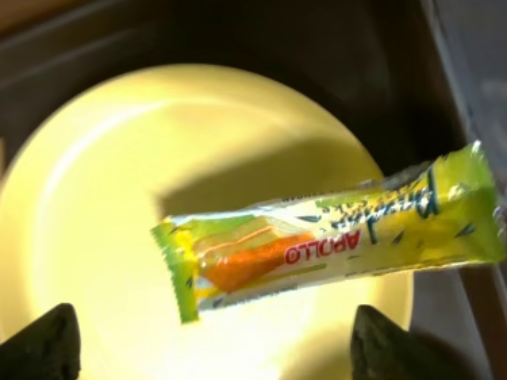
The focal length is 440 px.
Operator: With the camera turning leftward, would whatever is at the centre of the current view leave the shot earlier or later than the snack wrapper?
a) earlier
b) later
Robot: b
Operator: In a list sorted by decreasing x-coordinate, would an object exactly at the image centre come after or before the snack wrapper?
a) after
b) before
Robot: a
